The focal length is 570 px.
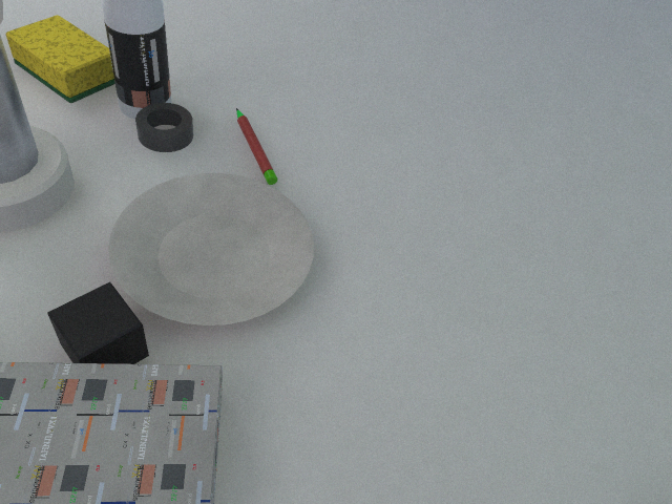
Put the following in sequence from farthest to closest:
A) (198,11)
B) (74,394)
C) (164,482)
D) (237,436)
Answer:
(198,11)
(237,436)
(74,394)
(164,482)

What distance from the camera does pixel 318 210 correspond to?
1.712ft

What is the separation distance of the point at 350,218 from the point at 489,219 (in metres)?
0.138

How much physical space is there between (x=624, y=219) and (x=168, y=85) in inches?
18.80

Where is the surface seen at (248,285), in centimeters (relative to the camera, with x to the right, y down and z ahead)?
(-7.0, 2.6, 45.1)

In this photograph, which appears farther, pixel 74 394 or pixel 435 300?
pixel 435 300

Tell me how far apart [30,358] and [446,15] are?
69.4 centimetres

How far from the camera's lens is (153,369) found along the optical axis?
35.6 centimetres

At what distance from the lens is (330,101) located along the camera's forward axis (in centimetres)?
63.4

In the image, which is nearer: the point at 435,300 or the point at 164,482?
the point at 164,482

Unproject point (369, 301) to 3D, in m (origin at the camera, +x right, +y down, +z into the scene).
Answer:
(0.027, 0.041, 0.463)

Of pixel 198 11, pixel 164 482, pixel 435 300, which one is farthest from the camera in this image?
pixel 198 11

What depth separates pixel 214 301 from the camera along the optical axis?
43.3 cm

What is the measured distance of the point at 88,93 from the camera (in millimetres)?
577

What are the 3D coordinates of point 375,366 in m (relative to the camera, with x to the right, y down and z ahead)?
(0.029, 0.086, 0.425)

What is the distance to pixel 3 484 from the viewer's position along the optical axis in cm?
30.1

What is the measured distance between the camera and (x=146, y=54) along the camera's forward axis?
0.515 metres

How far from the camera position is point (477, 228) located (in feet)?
1.762

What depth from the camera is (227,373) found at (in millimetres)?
404

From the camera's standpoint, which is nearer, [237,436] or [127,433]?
[127,433]

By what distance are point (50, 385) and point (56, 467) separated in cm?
5.1

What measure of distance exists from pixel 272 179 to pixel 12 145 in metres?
0.211

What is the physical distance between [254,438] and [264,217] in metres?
0.193
